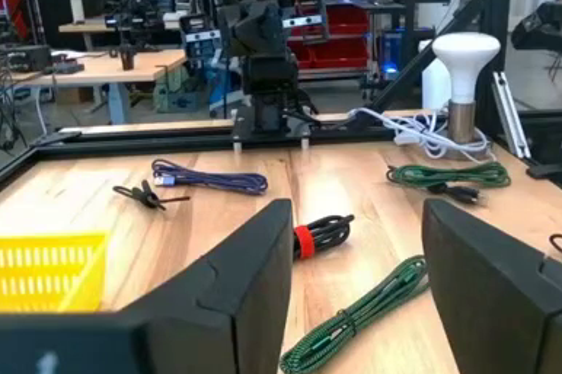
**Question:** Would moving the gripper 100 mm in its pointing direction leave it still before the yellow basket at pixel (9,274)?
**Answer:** yes

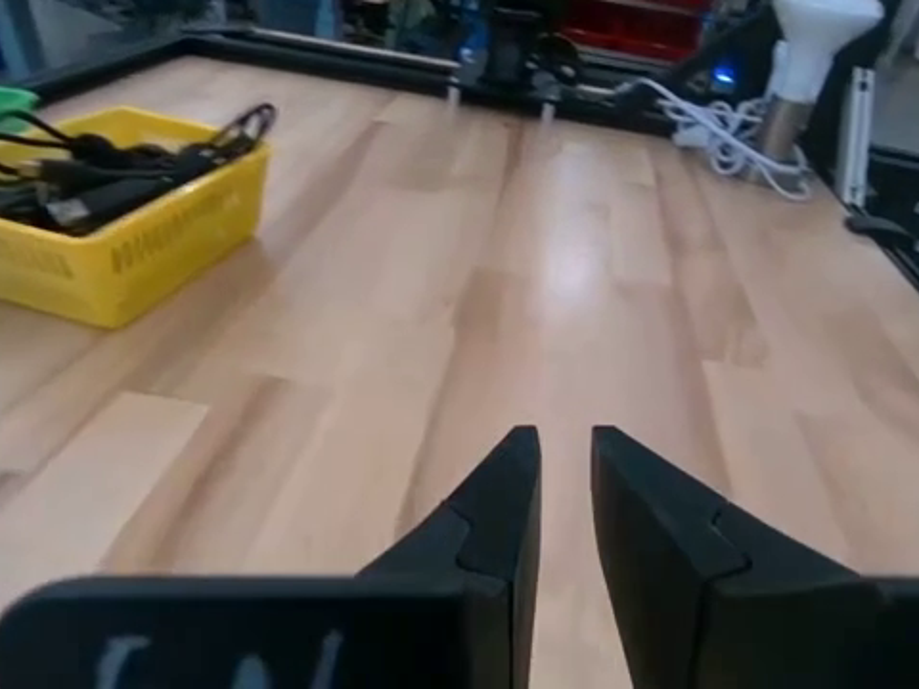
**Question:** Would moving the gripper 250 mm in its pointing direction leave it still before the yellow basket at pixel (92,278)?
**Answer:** no

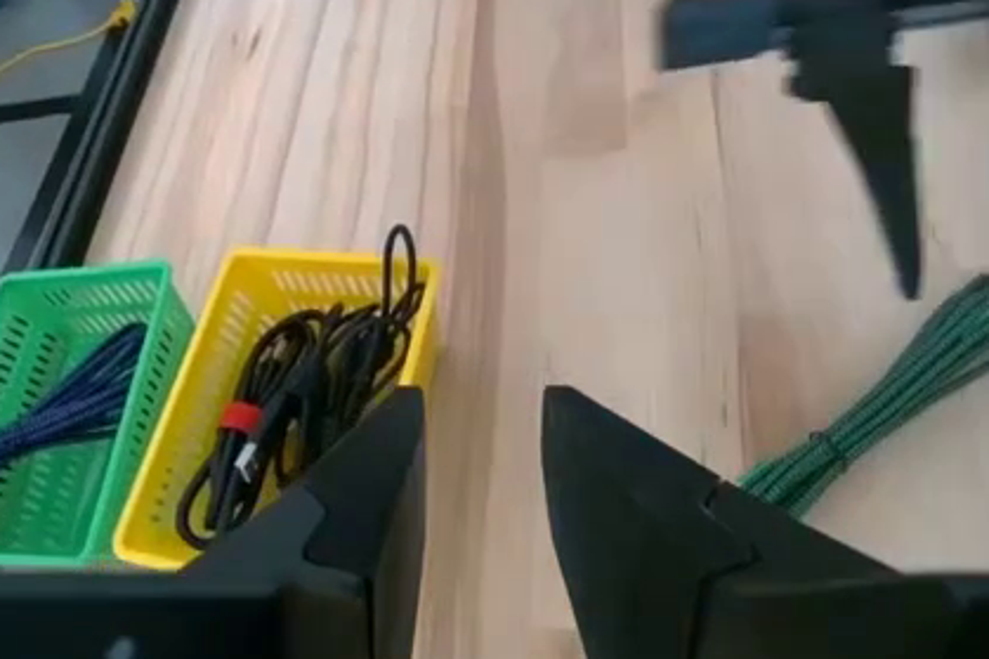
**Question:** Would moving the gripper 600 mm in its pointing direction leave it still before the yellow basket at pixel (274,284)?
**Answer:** no

